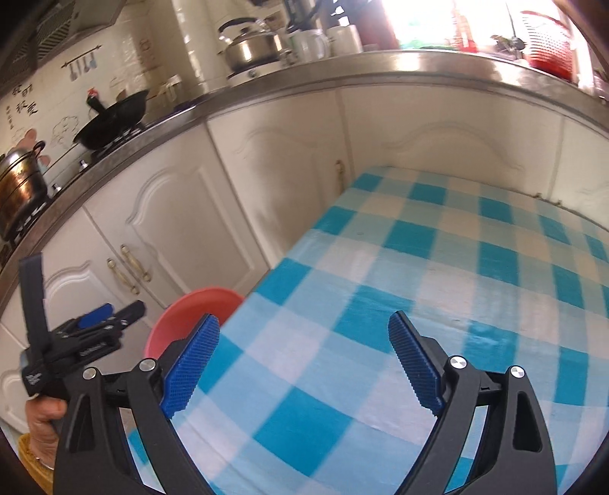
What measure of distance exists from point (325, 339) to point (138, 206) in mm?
560

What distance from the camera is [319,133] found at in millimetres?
428

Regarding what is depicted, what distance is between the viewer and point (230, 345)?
201 mm

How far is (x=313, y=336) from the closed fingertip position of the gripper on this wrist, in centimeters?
7.3

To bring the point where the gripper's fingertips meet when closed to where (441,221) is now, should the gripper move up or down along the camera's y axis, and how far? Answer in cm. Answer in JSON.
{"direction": "up", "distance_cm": 7.6}

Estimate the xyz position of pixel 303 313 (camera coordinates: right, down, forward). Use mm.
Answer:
(-2, 57, 213)

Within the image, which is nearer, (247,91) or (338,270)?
(338,270)

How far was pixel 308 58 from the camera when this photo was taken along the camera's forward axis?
388 millimetres

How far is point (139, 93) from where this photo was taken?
46.8 centimetres

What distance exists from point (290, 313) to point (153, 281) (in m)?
0.54

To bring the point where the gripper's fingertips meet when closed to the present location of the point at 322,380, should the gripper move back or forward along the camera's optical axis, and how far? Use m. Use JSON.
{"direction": "forward", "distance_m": 0.032}

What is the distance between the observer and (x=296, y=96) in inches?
15.32

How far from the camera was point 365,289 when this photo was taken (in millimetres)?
218

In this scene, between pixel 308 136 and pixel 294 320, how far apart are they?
385 millimetres

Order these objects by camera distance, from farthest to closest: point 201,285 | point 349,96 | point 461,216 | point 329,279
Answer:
point 201,285
point 349,96
point 461,216
point 329,279

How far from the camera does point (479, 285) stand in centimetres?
18.4

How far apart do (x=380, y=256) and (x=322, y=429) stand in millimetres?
179

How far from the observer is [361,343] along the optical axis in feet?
0.58

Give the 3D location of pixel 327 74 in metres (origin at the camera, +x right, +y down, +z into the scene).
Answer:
(0.035, -0.298, 0.309)

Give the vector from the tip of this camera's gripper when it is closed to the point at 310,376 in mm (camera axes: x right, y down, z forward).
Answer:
(2, 60, 37)

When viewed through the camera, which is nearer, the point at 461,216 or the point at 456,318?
the point at 456,318

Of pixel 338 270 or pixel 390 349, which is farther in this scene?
pixel 338 270

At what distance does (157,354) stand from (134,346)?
34.9cm

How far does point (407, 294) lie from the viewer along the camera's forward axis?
0.20 meters

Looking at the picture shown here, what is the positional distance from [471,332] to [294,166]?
48.9 cm

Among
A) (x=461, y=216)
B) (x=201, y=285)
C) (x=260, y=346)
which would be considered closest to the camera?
(x=260, y=346)

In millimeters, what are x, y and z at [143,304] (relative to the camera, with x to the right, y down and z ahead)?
(-171, 54, 199)
